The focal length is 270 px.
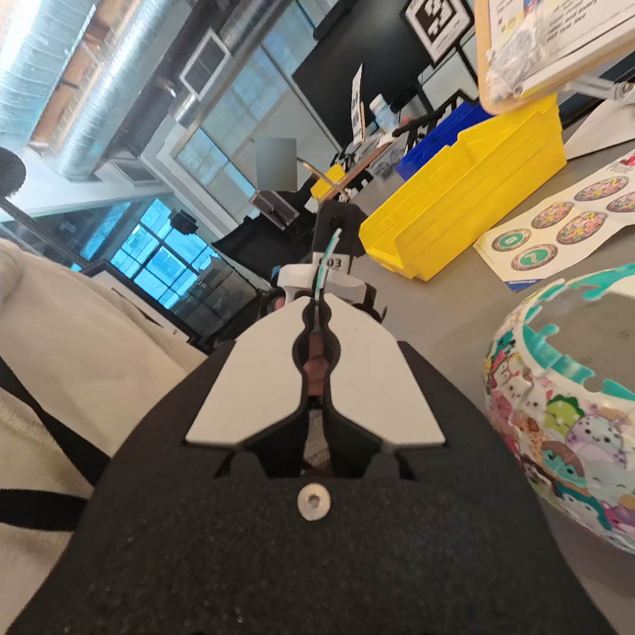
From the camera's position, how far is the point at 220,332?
460.0 centimetres

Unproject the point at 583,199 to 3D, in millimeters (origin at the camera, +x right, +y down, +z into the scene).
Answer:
(328, -145, 329)

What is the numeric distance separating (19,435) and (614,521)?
0.311m

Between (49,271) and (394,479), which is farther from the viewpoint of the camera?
(49,271)

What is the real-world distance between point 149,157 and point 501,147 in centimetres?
555.7

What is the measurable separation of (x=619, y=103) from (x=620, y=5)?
19.0 centimetres

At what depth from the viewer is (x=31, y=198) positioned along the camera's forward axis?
2.498m

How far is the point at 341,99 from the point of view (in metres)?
3.148

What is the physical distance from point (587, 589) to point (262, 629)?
0.211 m

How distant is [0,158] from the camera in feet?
3.904

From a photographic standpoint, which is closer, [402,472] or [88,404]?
[402,472]

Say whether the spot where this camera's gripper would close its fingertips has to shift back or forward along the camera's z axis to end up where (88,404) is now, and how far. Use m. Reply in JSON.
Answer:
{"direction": "forward", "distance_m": 0.068}

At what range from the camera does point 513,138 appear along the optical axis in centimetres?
36.7

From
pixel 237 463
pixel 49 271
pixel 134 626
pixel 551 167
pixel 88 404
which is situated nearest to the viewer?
pixel 134 626

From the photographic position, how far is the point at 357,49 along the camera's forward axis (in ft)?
9.515

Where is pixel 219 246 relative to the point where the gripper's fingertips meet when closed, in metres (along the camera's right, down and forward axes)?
(-0.446, -0.314, 1.073)

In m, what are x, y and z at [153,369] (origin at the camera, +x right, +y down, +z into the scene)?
(-0.167, 0.053, 0.272)

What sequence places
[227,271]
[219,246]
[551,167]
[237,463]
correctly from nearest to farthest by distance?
[237,463], [551,167], [219,246], [227,271]

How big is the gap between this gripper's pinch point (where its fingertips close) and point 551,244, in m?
0.339

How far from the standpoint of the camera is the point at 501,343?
0.452ft

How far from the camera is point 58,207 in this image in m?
2.689

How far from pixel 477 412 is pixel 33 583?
0.768ft

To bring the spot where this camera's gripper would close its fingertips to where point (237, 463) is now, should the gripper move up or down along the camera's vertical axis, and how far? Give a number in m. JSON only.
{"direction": "down", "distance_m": 0.041}

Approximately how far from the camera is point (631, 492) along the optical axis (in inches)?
3.43

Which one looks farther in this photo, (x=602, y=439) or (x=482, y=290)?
(x=482, y=290)

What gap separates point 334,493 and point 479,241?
0.465 metres

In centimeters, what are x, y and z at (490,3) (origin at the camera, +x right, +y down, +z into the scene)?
(24.7, -44.8, 37.9)
